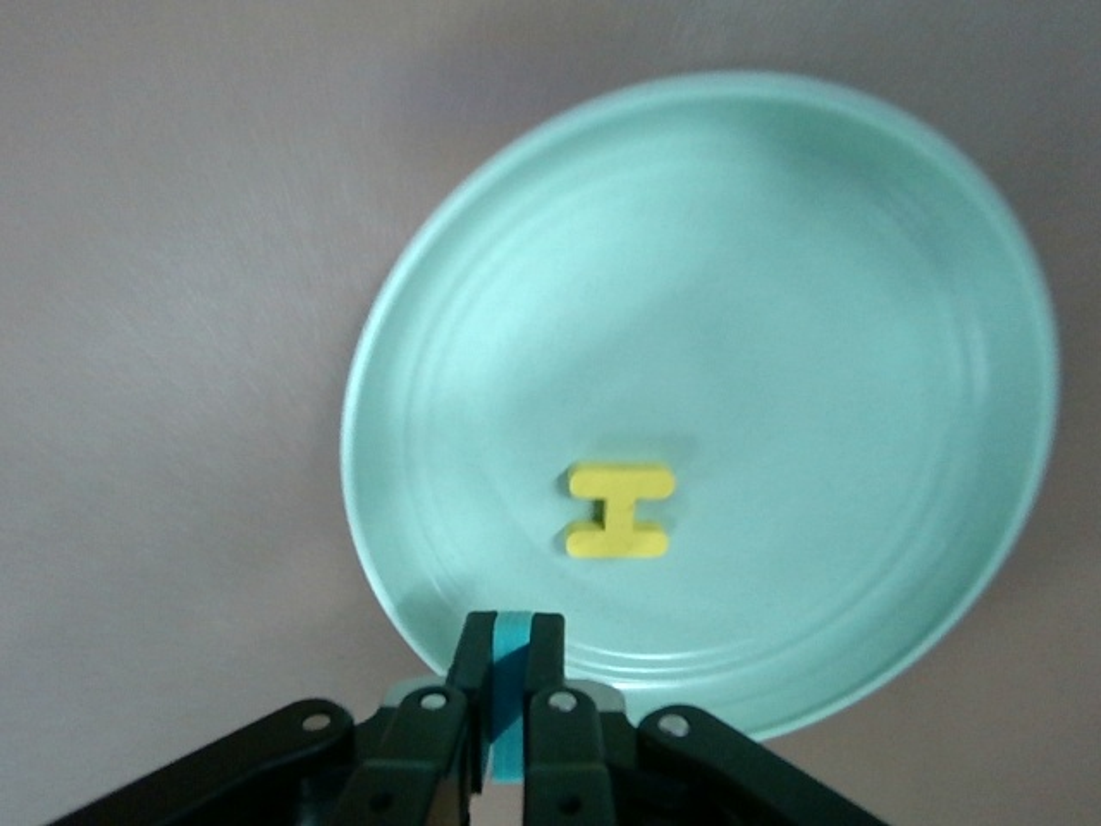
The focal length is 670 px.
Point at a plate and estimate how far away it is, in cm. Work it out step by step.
Location: (773, 260)
Opposite edges: (367, 322), (1045, 465)
Span in the image = sqrt((1045 - 367)^2 + (465 - 322)^2) = 693 px
Physical span ≈ 19.5 cm
Distance = focal length * physical span / span in the image = 670 * 19.5 / 693 = 18.9 cm
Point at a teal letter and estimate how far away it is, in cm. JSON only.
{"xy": [511, 689], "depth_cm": 13.7}
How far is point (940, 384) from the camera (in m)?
0.201
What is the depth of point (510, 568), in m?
0.216
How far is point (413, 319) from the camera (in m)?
0.176
